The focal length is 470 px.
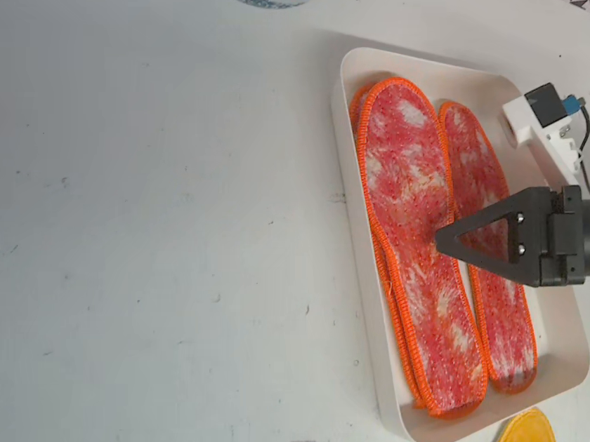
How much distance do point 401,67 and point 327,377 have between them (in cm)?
23.7

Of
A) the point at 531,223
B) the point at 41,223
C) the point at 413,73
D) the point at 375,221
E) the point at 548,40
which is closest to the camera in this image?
the point at 531,223

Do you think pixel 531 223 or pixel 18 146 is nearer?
pixel 531 223

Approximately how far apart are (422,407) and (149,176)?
23.1 cm

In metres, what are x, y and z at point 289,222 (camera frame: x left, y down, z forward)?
(0.000, 0.001, 0.364)

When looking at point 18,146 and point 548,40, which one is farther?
point 548,40

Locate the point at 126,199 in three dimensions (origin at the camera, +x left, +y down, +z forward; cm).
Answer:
(9.1, -1.3, 33.8)

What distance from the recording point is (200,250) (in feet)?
1.119

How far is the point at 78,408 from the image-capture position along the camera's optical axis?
0.996 ft

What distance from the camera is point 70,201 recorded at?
0.329 m

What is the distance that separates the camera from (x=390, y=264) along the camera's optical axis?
35.5 cm

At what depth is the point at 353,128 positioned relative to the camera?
38.6 centimetres

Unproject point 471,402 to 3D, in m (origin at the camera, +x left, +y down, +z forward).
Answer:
(-0.129, 0.129, 0.342)

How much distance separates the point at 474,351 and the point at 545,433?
4.19 inches

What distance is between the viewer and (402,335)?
34.9 cm

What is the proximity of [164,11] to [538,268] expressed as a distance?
12.31 inches

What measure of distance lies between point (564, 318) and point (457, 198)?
0.143 meters

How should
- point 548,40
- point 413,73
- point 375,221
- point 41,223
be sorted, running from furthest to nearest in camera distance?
point 548,40, point 413,73, point 375,221, point 41,223

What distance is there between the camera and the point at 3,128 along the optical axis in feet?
1.086

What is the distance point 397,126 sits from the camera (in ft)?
1.248

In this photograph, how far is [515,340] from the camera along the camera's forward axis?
1.237 ft

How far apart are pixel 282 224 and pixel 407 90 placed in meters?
0.145
